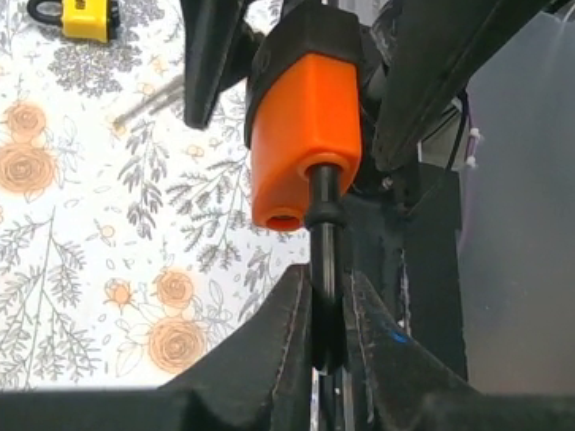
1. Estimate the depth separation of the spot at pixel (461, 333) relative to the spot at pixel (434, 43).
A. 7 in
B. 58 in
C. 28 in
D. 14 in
D. 14 in
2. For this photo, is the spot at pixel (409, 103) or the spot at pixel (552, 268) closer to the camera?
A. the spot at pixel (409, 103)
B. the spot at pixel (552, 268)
A. the spot at pixel (409, 103)
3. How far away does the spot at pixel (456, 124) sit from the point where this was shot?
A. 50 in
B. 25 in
B. 25 in
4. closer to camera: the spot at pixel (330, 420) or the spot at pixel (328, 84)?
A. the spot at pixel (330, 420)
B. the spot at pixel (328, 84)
B. the spot at pixel (328, 84)
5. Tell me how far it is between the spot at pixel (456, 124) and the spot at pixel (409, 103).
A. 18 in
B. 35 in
A. 18 in
